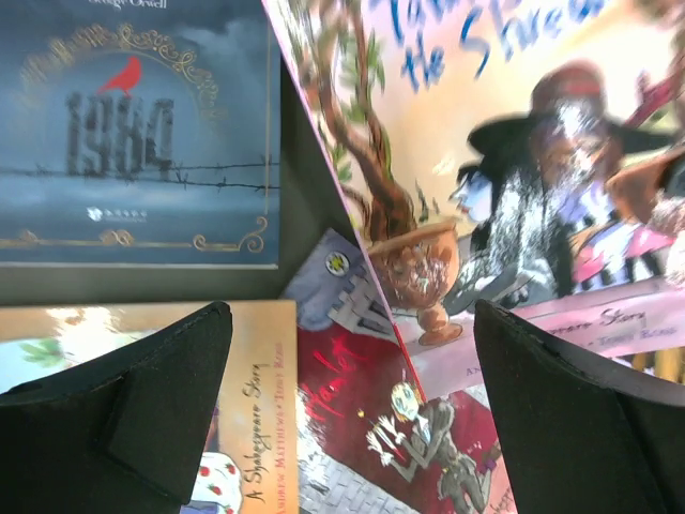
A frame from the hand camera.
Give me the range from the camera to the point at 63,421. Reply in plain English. Maybe 65mm.
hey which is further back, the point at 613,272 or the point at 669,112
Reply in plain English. Probably the point at 613,272.
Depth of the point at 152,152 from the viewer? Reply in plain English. That's 192mm.
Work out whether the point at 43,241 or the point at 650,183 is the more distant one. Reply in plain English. The point at 43,241 is deeper.
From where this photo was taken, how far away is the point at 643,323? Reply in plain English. Looks like 168mm.
